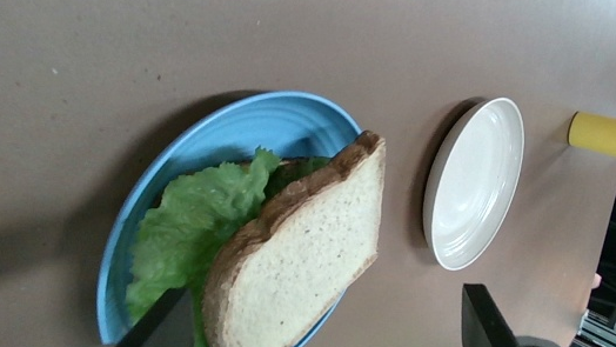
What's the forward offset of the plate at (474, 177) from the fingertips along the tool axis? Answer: 37.4 cm
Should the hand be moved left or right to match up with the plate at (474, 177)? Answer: Right
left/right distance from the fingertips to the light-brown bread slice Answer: 2.7 cm to the left
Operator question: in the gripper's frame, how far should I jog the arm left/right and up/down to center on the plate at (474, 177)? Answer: 14.6 cm to the right, then 3.4 cm down
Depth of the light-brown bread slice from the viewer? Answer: 23.6 cm
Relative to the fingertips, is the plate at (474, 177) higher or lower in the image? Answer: Higher
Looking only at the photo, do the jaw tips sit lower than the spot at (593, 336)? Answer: No
